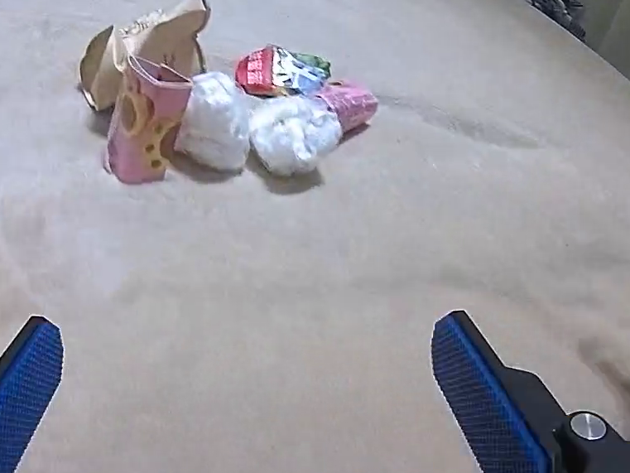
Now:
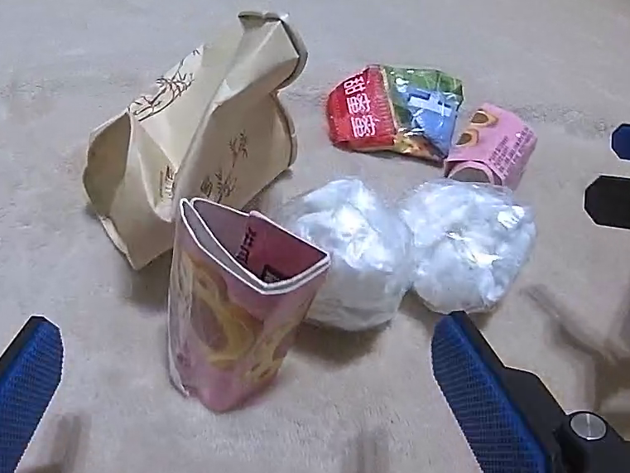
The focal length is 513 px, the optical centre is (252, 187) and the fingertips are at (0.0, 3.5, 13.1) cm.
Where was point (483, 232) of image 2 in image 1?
[301, 119]
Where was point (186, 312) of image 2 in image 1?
[119, 110]
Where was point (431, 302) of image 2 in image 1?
[267, 160]
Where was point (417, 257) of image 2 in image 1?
[259, 129]
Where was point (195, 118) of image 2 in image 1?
[147, 37]
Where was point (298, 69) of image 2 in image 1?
[206, 19]
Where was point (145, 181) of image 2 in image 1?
[114, 55]
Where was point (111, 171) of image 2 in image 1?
[96, 57]
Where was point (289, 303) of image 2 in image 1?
[168, 99]
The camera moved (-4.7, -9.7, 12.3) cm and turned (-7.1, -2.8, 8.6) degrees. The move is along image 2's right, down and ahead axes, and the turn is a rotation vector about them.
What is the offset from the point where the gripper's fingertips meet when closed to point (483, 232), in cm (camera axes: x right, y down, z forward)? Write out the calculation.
Match in image 1: (301, 119)
Lens distortion: large, but it mostly cancels out here
Corrected for the turn = (301, 119) rotated by (7.1, 2.8, -8.6) degrees = (312, 44)
Parallax in y = 44 − 232 = -188 px
Pixels from centre = 44 − 187 = -143 px
Depth = (focal length × move down − pixels from centre × move ahead) / parallax = (513 × (-9.7) − (-143) × 12.3) / (-188) = (-4976.1 − (-1758.9)) / (-188) = -3217.2 / (-188) = 17.1 cm
Right of the camera ≈ 8.3 cm
Down from the camera ≈ 1.6 cm
From the fingertips = (right, down, depth) − fingertips = (8.3, 1.6, 17.1) − (0.0, 3.5, 13.1) = (8.3, -1.9, 4.0) cm
Between the fingers? no
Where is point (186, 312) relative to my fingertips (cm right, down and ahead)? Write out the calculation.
Match in image 1: (119, 110)
Lens distortion: small
Corrected for the turn = (119, 110) rotated by (7.1, 2.8, -8.6) degrees = (128, 64)
Parallax in y = 64 − 312 = -248 px
Pixels from centre = 64 − 187 = -123 px
Depth = (focal length × move down − pixels from centre × move ahead) / parallax = (513 × (-9.7) − (-123) × 12.3) / (-248) = (-4976.1 − (-1512.9)) / (-248) = -3463.2 / (-248) = 14.0 cm
Right of the camera = (x − centre x) × depth / focal length = (186 − 252) × 14.0 / 513 = -1.8 cm
Down from the camera = (y − centre y) × depth / focal length = (312 − 187) × 14.0 / 513 = 3.4 cm
From the fingertips = (right, down, depth) − fingertips = (-1.8, 3.4, 14.0) − (0.0, 3.5, 13.1) = (-1.8, -0.1, 0.9) cm
Between the fingers? maybe
